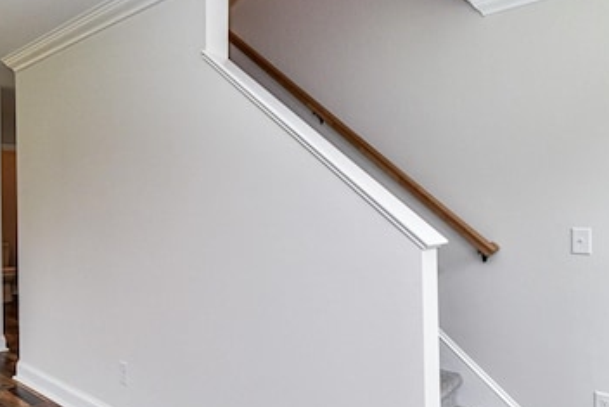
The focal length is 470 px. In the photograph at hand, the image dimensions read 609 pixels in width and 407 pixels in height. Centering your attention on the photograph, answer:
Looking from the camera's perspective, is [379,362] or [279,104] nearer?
[379,362]

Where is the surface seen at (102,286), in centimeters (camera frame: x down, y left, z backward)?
(48, 114, -272)

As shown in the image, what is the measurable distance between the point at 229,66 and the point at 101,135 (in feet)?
3.48

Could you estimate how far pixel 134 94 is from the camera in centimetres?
254

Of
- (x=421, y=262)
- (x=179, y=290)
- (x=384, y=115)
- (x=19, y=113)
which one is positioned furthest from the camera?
(x=19, y=113)

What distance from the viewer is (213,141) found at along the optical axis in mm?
2115

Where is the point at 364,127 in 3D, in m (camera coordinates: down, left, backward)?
(-0.45, -0.36, -2.81)

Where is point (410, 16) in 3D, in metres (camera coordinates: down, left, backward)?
(-1.03, -0.59, -2.63)

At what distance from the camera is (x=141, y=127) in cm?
249

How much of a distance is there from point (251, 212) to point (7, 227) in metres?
7.14

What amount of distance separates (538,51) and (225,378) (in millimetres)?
2083

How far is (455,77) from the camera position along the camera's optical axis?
97.0 inches

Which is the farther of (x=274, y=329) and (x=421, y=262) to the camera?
(x=274, y=329)

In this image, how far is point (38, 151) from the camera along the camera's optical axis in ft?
10.8

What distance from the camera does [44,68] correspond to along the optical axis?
3240 mm

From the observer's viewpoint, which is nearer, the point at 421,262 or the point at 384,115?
the point at 421,262

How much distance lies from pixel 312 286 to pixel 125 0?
5.94 ft

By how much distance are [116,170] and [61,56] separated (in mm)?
993

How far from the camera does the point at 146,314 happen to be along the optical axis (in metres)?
2.44

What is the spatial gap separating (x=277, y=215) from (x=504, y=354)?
1.38 metres

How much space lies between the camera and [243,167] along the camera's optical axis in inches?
78.3

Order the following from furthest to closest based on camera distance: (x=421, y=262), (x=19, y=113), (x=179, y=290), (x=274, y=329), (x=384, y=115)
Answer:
(x=19, y=113)
(x=384, y=115)
(x=179, y=290)
(x=274, y=329)
(x=421, y=262)

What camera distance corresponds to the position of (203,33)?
86.0 inches
